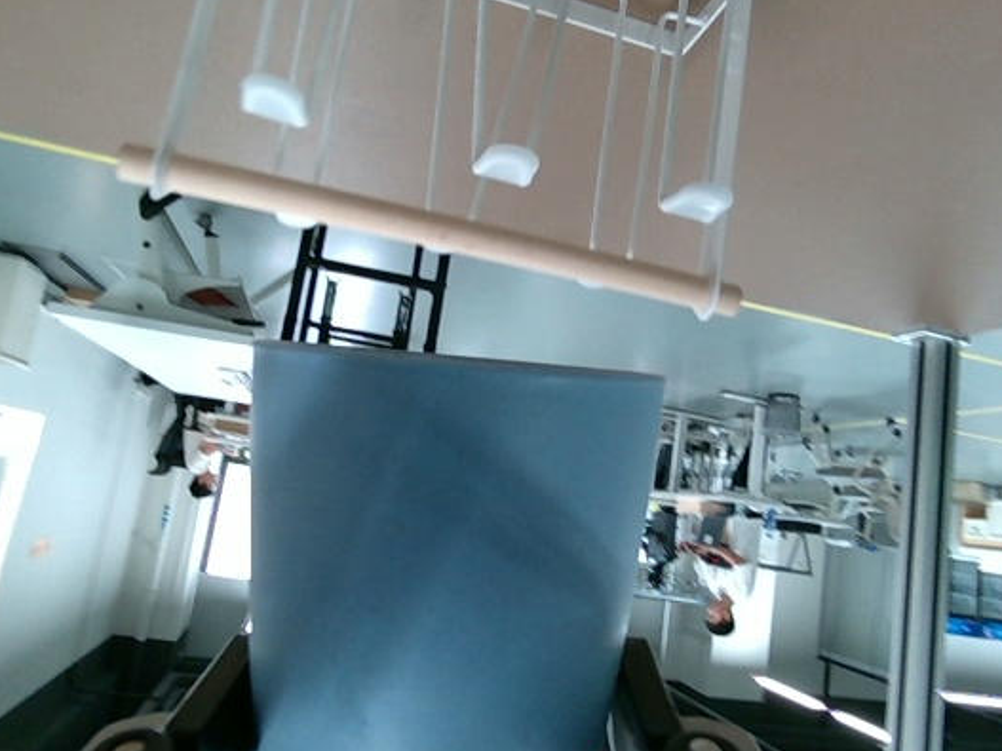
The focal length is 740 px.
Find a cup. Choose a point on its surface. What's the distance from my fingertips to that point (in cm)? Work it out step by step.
Where the fingertips would meet: pixel (440, 661), depth: about 16.4 cm
Cup: pixel (445, 573), depth: about 10.8 cm
Ahead = object depth - fingertip depth = 10.8 - 16.4 = -5.6 cm
Right of the fingertips: about 0.4 cm
Down from the fingertips: about -3.4 cm
Distance = sqrt(ahead^2 + right^2 + down^2) = sqrt((-5.6)^2 + 0.4^2 + (-3.4)^2) = 6.6 cm
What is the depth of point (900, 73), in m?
0.41
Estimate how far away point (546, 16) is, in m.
0.40
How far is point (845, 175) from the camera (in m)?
0.53
